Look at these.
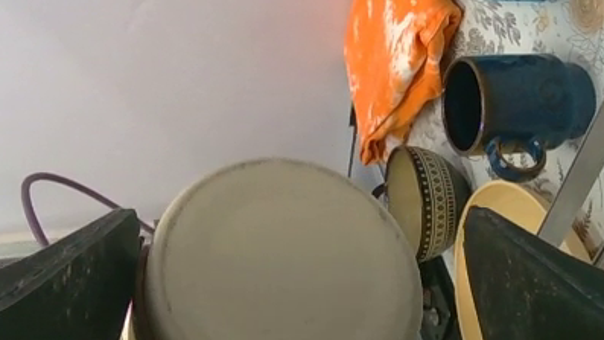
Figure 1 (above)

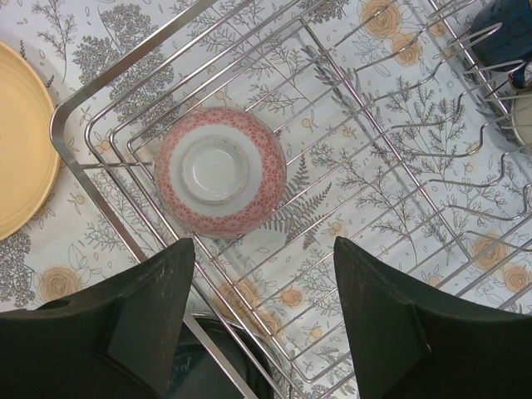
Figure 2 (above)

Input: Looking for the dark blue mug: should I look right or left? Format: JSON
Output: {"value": "right"}
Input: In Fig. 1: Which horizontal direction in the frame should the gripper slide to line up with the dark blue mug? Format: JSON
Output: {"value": "right"}
